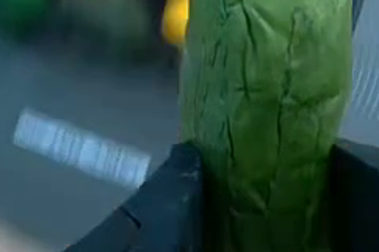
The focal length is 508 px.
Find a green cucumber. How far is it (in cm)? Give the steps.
Pixel: (269, 91)
Endpoints: (182, 123), (340, 123)
Size in the image = 340 - 182 = 158 px
Actual size ≈ 3.0 cm
Distance from the camera = focal length × actual size / size in the image = 508 × 3.0 / 158 = 9.6 cm
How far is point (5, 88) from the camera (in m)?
0.363
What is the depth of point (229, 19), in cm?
9.0
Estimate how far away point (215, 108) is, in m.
0.092
